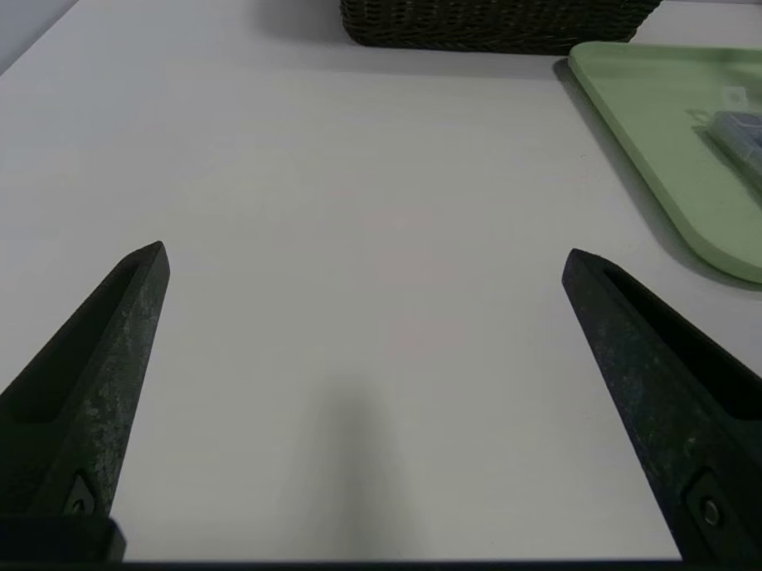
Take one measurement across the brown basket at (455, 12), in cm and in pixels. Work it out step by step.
Actual size ≈ 23.6 cm
Edge pixels: (342, 14), (648, 14)
Apparent size = 648 − 342 = 306 px
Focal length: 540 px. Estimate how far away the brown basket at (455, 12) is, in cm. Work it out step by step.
Depth = focal length × actual size / apparent size = 540 × 23.6 / 306 = 41.6 cm
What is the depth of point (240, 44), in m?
0.441
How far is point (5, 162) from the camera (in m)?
0.311
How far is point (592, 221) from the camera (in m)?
0.286
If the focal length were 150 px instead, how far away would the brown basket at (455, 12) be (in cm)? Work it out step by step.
Depth = focal length × actual size / apparent size = 150 × 23.6 / 306 = 11.6 cm
